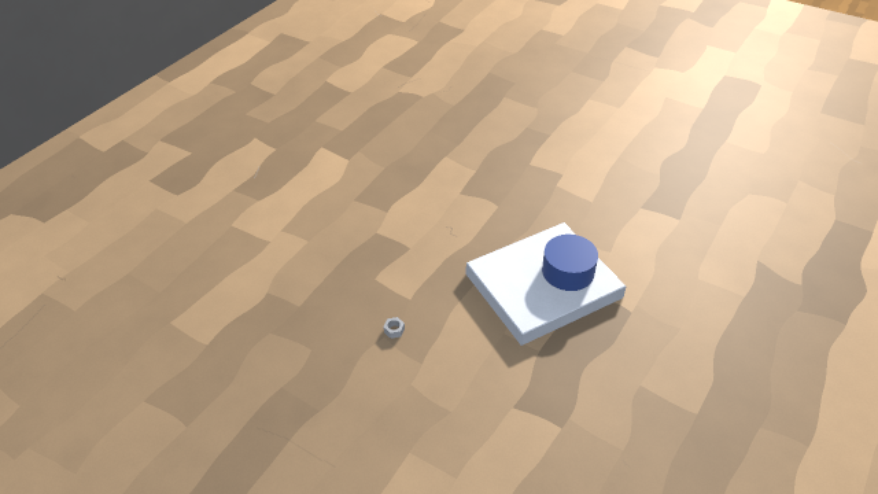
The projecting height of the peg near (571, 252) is 0.6 in.
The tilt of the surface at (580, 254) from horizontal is 0 degrees.
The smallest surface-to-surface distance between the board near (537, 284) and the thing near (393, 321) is 1.9 in.
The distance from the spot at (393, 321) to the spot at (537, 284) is 3.2 in.
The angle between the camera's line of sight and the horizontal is 46 degrees.
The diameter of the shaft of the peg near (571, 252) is 1.1 in.
